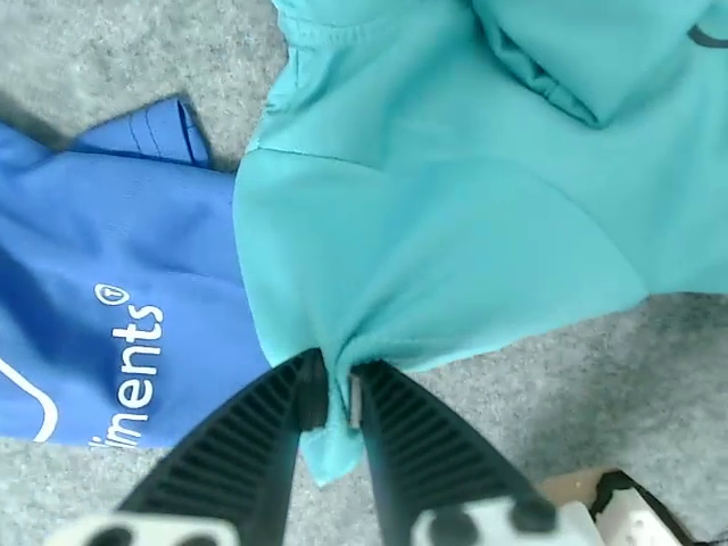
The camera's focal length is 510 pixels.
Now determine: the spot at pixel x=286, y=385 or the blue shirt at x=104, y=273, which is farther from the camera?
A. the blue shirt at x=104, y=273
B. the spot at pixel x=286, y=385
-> A
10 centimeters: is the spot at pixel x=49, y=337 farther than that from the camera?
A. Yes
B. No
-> A
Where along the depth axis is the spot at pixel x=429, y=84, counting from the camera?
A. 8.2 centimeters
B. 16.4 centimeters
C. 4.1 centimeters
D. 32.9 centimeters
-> B
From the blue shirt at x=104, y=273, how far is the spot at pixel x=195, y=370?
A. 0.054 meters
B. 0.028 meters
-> A
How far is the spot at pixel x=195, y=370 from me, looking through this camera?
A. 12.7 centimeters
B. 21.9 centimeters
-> B
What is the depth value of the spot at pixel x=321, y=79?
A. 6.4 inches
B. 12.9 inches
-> A
